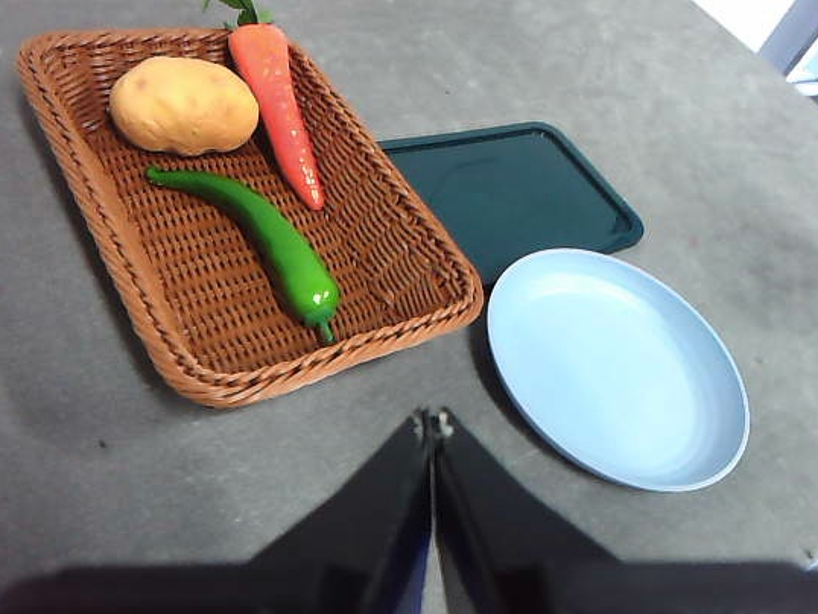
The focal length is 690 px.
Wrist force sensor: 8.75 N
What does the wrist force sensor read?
8.75 N
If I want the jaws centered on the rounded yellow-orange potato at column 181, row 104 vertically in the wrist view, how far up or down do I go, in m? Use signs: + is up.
+0.029
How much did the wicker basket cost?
Can't tell from the photo.
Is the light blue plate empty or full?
Empty.
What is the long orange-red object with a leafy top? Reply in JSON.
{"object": "carrot"}
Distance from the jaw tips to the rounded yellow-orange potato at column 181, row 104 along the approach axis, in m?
0.344
